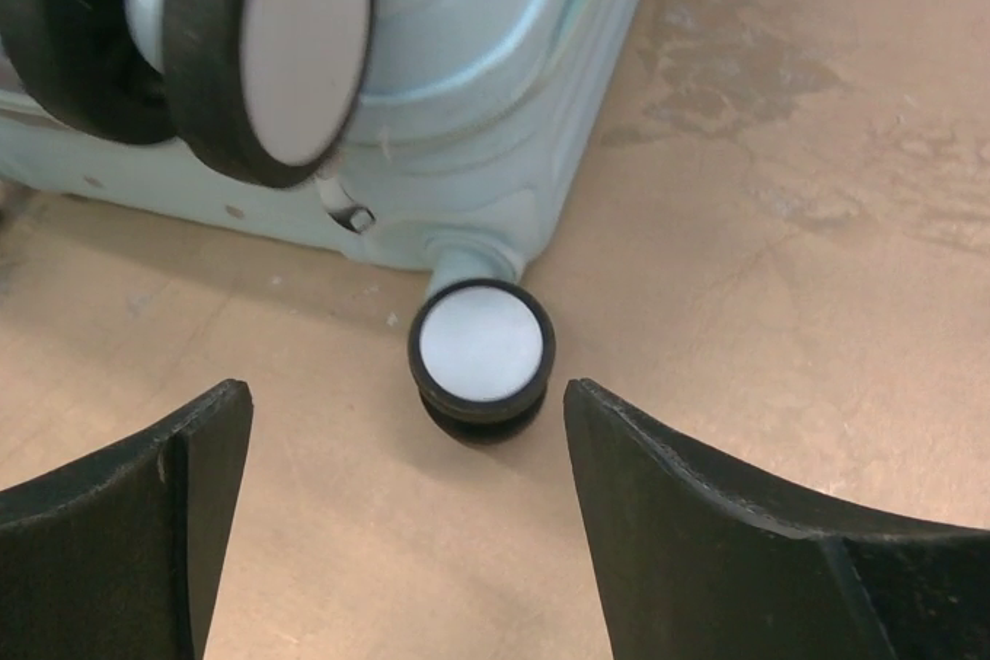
Operator: After trading the spots of the wheel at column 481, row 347 and the luggage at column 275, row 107, which way would the luggage have moved in the picture, right or left?
Robot: Right.
Operator: To swap the places of the wheel and the luggage, which way in the image must the luggage move, left or right?
Robot: Right.
Operator: Would a depth camera at this viewpoint give the luggage a lesser depth reading than the wheel?
Robot: Yes.
Operator: When painting this scene from back to front, would the luggage be painted after the wheel?
Robot: Yes.
Operator: A graduated filter darkens the photo progressively toward its top edge. Which of the luggage or the wheel gets darkened more?
Robot: The luggage.
